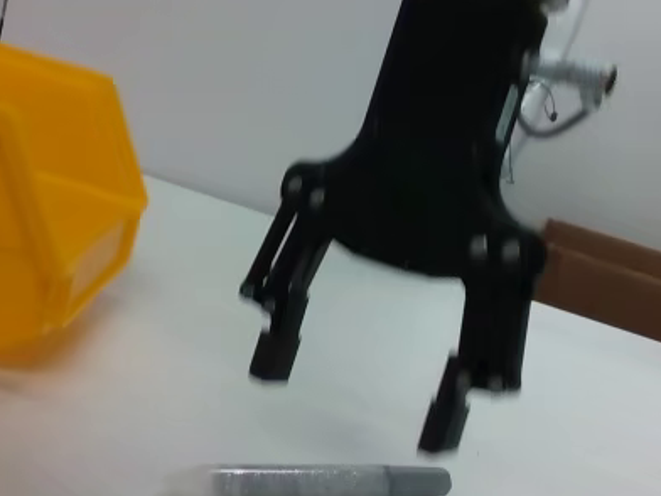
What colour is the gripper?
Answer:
The gripper is black.
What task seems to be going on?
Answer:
A gripper seems to be moving above a table near a grey object, perhaps to pick it up.
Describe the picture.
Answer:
A black two-fingered gripper hangs over a white table with a grey object below it, a yellow plastic container on the left and a brown box on the right.
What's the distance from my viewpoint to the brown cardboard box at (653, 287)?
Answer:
~2413 millimeters
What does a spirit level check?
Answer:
A spirit level checks whether a surface is perfectly horizontal or vertical.
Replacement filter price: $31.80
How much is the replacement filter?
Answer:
The replacement filter costs $31.80.
